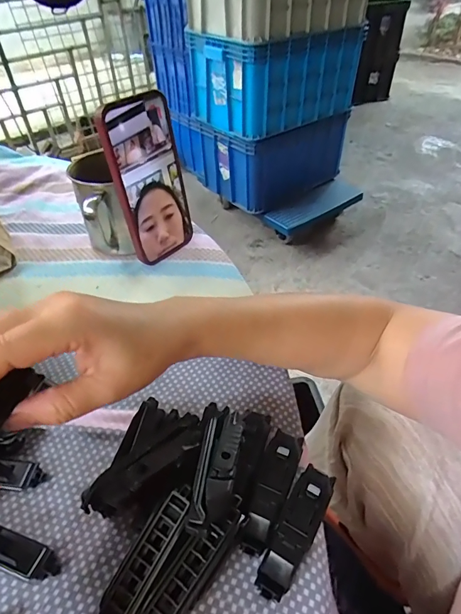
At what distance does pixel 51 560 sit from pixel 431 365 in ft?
0.903

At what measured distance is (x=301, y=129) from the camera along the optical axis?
1667 millimetres

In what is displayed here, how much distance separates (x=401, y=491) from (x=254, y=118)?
1.449 meters

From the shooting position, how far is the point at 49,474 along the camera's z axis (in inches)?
10.67

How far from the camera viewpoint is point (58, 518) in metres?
0.252

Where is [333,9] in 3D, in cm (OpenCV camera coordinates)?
(37.1, -107.1, 142.4)

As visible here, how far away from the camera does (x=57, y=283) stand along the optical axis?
0.418 metres

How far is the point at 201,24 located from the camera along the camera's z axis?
1.532 metres

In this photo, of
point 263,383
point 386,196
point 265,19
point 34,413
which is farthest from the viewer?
point 386,196

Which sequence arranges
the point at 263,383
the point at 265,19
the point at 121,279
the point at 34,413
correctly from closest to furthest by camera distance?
1. the point at 34,413
2. the point at 263,383
3. the point at 121,279
4. the point at 265,19

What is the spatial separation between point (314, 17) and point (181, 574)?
174.8 cm

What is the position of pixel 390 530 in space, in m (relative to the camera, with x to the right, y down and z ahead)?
(0.150, 0.210, 0.371)

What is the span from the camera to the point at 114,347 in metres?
0.212

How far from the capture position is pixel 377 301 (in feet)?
1.114

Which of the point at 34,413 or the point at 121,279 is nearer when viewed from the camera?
the point at 34,413

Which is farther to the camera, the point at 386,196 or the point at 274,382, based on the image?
the point at 386,196

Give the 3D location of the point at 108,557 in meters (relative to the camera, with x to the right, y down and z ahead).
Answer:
(-0.072, 0.149, 0.235)

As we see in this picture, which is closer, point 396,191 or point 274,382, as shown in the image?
point 274,382

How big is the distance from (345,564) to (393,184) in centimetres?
200.0

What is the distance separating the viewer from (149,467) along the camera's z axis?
231mm

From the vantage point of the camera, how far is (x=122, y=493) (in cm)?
22.7

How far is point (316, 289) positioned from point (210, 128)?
0.829 metres

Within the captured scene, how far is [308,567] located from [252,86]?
4.963ft
